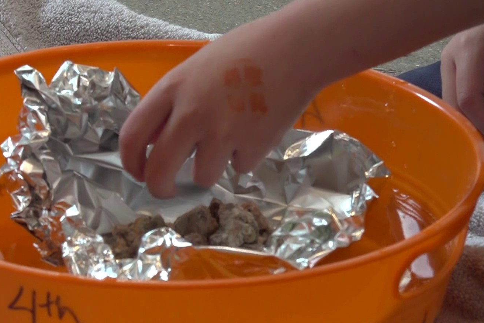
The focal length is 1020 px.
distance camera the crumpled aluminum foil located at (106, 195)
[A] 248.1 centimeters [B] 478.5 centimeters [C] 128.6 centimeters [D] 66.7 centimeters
[D] 66.7 centimeters

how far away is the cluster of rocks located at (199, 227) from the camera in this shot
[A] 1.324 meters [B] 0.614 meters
[B] 0.614 meters

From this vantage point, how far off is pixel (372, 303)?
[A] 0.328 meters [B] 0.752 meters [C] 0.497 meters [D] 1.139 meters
[C] 0.497 meters

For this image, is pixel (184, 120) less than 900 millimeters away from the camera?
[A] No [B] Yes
[B] Yes

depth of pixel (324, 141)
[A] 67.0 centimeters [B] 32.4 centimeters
[A] 67.0 centimeters

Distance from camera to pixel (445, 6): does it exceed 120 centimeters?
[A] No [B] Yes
[A] No

